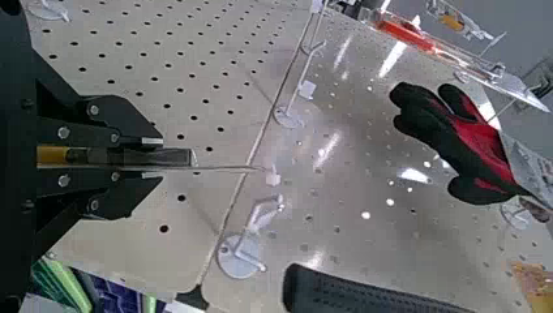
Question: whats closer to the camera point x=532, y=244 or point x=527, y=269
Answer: point x=527, y=269

